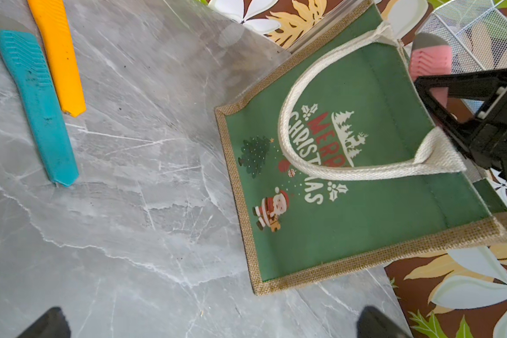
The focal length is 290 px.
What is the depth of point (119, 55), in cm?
36.4
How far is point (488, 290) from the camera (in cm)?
55.9
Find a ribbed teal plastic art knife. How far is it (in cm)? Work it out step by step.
Location: (22, 53)
Opposite edges: (8, 17), (72, 183)
Size in pixels = √((72 - 8)² + (183 - 17)²) = 178 px
Actual size ≈ 16.0 cm
Depth = focal length · actual size / size in pixels = 290 · 16.0 / 178 = 26.1 cm
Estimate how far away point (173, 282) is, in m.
0.29
